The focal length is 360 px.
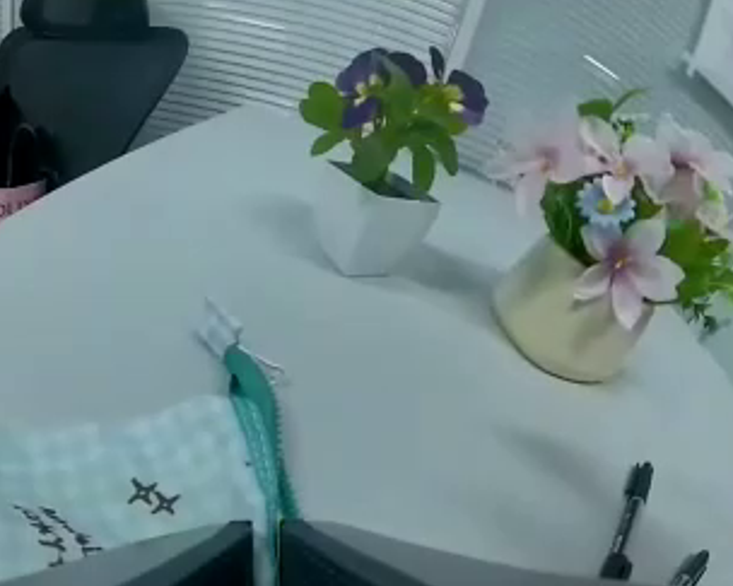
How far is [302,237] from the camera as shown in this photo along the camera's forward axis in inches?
11.82

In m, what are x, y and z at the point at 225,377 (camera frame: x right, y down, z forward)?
(-0.064, 0.038, 0.154)

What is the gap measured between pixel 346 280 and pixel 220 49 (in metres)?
0.751

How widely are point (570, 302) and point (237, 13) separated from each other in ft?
2.752

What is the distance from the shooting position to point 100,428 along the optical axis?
0.108m

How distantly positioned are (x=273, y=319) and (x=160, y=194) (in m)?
0.181

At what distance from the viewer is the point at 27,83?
50.4 cm

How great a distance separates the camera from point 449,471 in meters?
0.162

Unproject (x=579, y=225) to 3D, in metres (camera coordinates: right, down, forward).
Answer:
(0.142, -0.046, 0.241)

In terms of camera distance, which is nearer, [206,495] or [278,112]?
[206,495]

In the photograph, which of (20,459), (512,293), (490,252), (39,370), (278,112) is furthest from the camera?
(278,112)

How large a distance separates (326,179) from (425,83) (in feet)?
0.306

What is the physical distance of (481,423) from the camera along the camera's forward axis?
199mm

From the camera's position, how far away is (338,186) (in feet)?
0.824

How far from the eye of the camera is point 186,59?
702mm

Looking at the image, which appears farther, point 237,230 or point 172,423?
point 237,230

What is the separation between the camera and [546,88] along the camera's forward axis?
0.796 m

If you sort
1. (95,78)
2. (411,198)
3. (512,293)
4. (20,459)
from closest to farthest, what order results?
(20,459)
(411,198)
(512,293)
(95,78)

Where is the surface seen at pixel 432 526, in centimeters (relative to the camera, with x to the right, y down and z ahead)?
(3.2, 9.4, 13.5)

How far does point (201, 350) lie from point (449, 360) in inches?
6.01

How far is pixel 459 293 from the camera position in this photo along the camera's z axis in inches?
12.76

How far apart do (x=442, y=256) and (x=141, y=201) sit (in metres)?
0.285

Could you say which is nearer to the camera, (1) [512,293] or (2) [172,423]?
(2) [172,423]
